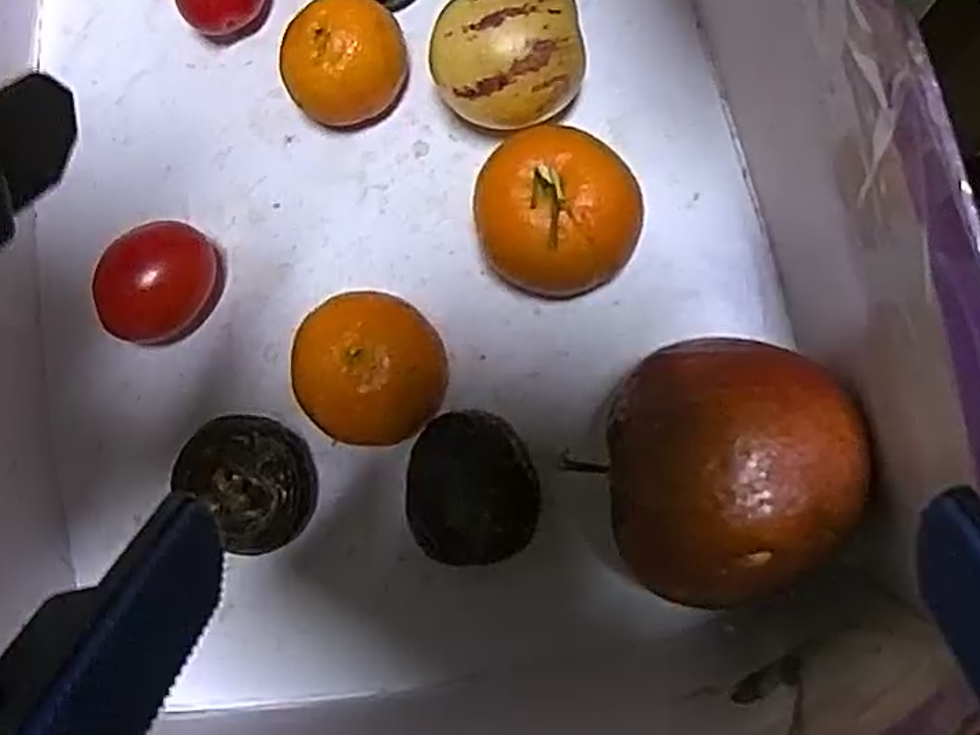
With fingers that open to 1 inch, is the large reddish-brown pomegranate too wide for the gripper to close around it?
A. No
B. Yes
=> B. Yes
For moving the yellow striped melon to the large reddish-brown pomegranate, state the direction in the image: up or down.
A. up
B. down
=> B. down
If the large reddish-brown pomegranate were picked up and set down at the yellow striped melon, which way would it have moved across the image: left or right?
A. left
B. right
=> A. left
